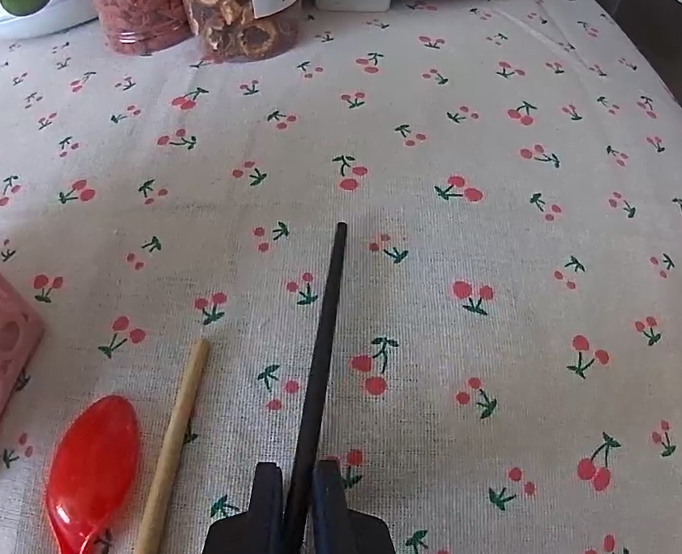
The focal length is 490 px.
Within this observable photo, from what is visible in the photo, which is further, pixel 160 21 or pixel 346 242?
pixel 160 21

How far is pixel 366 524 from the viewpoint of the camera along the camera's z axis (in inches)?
3.60

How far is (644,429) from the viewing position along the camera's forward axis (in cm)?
12.9

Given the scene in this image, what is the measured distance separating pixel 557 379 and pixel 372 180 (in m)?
0.095

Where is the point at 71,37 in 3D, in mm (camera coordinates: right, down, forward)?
(-164, -161, 254)

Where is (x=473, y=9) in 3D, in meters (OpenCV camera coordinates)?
(0.082, -0.164, 0.260)

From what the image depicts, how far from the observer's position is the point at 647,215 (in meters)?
0.177

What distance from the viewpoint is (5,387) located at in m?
0.130

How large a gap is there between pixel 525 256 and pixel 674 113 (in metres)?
0.163

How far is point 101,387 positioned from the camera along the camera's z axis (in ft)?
0.447

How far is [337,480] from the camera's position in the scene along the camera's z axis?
0.107 metres

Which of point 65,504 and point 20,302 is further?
point 20,302

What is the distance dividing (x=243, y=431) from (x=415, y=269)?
7.5 centimetres

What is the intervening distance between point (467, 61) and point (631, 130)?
0.289 feet

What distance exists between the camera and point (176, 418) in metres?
0.128

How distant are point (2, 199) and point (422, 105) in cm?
18.9

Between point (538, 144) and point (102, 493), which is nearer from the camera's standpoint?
point (102, 493)

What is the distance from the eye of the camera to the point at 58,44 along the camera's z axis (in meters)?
0.250

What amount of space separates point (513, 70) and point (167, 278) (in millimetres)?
193

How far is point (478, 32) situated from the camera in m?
0.245

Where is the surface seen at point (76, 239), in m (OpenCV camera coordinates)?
(-0.099, -0.017, 0.167)

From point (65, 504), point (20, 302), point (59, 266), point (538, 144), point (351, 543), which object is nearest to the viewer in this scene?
point (351, 543)

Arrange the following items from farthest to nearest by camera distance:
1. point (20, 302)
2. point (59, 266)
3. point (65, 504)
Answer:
point (59, 266) > point (20, 302) > point (65, 504)
